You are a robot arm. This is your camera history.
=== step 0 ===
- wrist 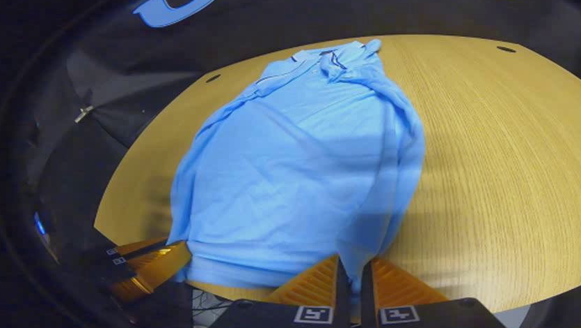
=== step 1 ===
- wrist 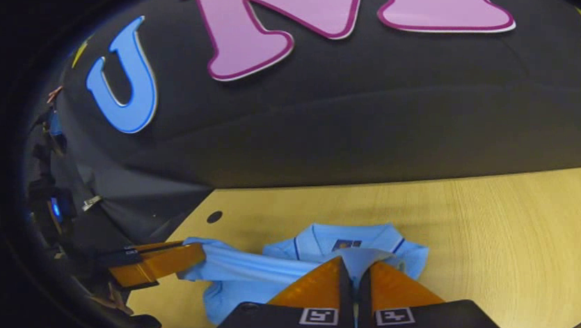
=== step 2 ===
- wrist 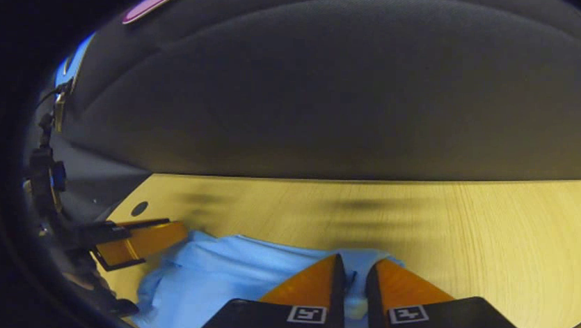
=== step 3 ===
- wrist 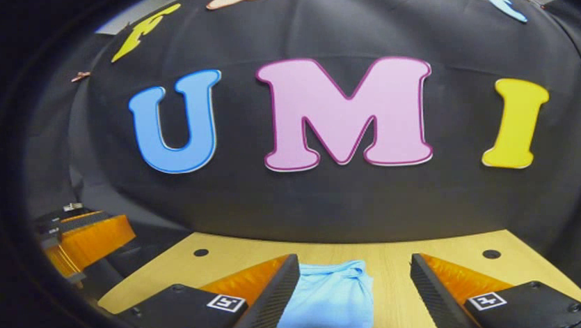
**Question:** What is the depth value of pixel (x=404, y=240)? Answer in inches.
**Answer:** The estimated depth of pixel (x=404, y=240) from the camera is 22.2 in.

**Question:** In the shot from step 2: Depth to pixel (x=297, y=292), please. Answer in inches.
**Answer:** Pixel (x=297, y=292) has a depth from the camera of 3.6 in.

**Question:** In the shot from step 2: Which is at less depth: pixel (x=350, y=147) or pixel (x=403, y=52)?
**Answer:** Checking pixel (x=350, y=147) against pixel (x=403, y=52), the one with less depth is pixel (x=403, y=52).

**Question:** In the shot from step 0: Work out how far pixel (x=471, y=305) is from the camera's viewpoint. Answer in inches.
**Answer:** Relative to the camera, pixel (x=471, y=305) sits at a depth of 1.8 in.

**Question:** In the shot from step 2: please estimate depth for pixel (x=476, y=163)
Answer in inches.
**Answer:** The photo places pixel (x=476, y=163) at a depth of 7.9 in.

